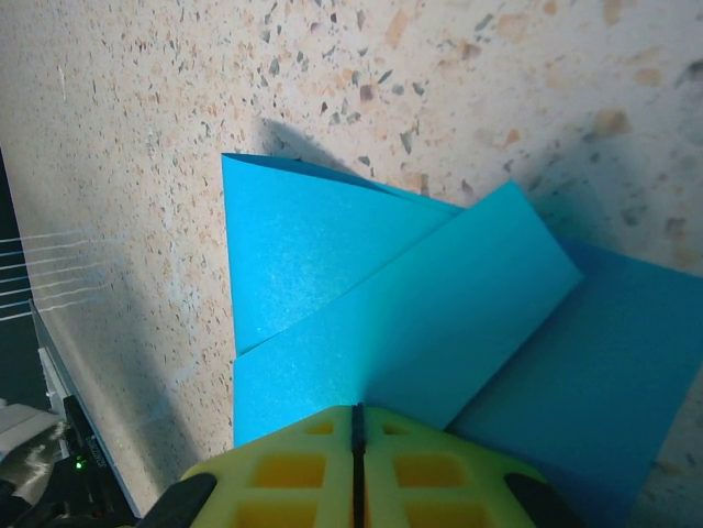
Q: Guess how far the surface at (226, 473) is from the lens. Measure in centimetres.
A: 6.2 cm
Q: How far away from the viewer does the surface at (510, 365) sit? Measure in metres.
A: 0.066 m
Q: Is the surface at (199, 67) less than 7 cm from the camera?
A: No
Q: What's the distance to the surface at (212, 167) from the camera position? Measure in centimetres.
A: 12.4 cm
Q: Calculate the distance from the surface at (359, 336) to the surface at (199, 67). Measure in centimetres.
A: 8.7 cm
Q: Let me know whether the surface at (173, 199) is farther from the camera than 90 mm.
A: Yes
